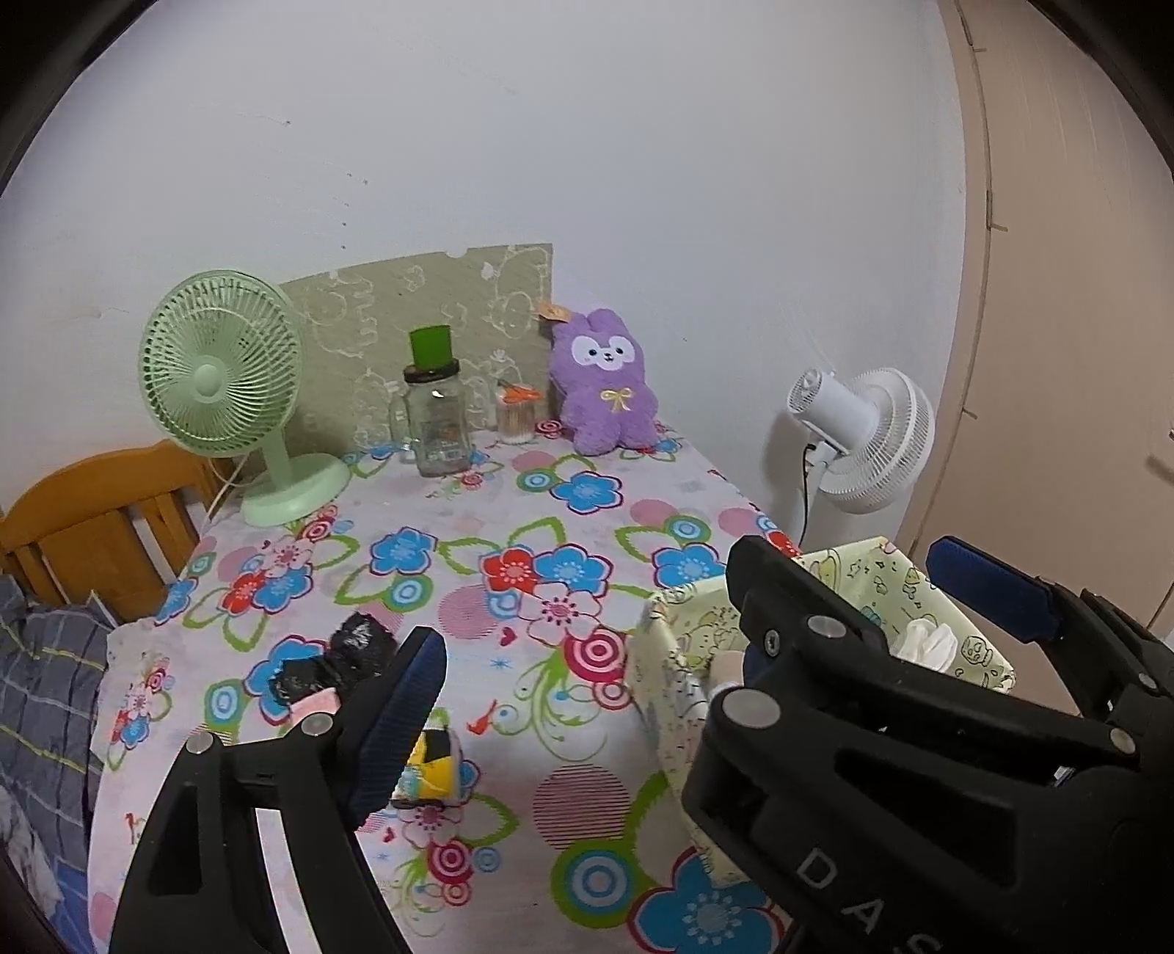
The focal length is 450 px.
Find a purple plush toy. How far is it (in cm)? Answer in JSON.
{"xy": [596, 362], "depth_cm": 58.5}
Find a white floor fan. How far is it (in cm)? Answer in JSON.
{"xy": [870, 425], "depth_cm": 67.3}
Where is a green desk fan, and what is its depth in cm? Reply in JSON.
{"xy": [221, 343], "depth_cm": 31.0}
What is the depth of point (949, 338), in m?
0.881
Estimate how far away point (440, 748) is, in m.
0.233
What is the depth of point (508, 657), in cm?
32.4
